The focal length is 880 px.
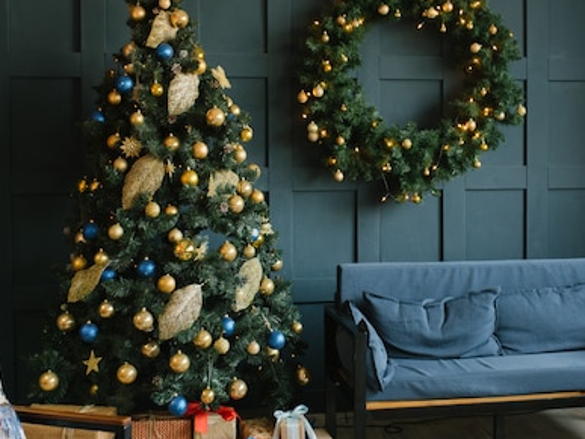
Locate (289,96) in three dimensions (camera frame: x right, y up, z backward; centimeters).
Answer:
(-2, 62, -441)

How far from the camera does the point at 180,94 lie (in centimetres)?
359

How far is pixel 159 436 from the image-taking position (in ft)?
11.8

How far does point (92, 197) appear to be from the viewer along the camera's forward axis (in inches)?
146

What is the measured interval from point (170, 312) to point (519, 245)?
2.07 meters

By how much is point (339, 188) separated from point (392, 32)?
33.2 inches

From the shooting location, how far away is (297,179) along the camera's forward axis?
174 inches

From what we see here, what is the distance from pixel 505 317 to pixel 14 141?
246 centimetres

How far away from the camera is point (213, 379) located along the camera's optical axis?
361 centimetres

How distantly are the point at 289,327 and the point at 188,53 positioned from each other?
1.27 meters

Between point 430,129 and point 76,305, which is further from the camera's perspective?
point 430,129

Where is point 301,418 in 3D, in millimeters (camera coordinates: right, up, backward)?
(37, -808, -3597)

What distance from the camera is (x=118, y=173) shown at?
3.64 metres

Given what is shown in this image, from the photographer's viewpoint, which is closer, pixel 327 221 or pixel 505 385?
pixel 505 385

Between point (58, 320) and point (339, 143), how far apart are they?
1.53m

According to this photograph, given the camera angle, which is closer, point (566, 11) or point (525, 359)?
point (525, 359)

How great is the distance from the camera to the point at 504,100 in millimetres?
4321

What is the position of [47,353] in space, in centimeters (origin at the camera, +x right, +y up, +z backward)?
(-98, -54, -356)

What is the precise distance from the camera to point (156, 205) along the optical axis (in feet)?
11.7

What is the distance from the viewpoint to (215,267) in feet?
11.9

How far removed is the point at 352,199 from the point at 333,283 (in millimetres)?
446
